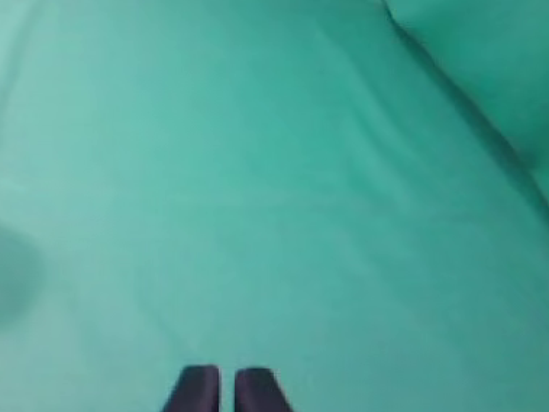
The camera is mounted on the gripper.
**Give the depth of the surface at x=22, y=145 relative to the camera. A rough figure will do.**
Around 16 inches.

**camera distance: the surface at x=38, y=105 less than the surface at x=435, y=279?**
No.

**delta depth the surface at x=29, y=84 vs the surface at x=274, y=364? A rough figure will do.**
Around 7 inches.

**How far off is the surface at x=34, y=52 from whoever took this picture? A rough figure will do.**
Around 20 inches.

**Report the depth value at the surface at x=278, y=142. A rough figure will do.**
Around 18 inches.

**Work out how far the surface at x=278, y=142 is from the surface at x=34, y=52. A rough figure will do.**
Around 8 inches.

